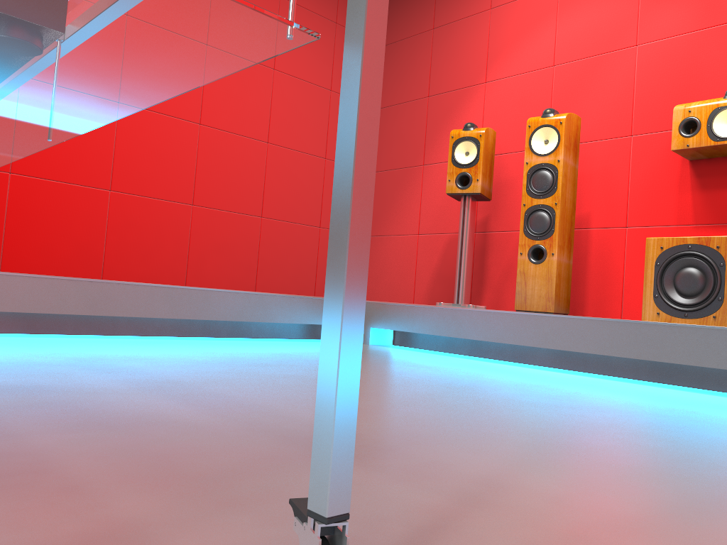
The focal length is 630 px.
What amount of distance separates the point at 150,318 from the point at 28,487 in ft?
7.85

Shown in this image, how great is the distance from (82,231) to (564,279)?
2.55 m

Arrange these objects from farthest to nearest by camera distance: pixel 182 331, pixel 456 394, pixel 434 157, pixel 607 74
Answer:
1. pixel 434 157
2. pixel 607 74
3. pixel 182 331
4. pixel 456 394

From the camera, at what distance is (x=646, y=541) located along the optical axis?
0.70m

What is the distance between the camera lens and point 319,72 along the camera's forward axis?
4.48 m

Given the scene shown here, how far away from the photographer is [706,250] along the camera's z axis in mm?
2515

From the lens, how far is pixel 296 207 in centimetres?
436

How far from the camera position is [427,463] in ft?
3.21

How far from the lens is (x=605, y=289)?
3443 mm

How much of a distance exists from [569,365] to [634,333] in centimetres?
46

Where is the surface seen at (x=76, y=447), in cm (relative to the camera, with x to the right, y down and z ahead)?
(-42, 25, 92)

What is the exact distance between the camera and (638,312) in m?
3.30

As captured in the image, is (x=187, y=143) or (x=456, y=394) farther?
(x=187, y=143)

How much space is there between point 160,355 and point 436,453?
1.43m

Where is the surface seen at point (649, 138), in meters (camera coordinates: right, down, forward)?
(1.52, -0.71, 3.34)

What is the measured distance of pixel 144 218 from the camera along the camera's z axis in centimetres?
362

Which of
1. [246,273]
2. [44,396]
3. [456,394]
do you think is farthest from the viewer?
[246,273]

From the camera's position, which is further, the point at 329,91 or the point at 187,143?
the point at 329,91

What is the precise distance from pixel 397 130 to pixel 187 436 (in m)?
3.96

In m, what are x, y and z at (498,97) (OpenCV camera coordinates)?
(0.87, -1.13, 4.08)

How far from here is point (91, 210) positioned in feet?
11.2

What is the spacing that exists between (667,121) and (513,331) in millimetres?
1427

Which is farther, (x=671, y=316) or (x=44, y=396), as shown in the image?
(x=671, y=316)
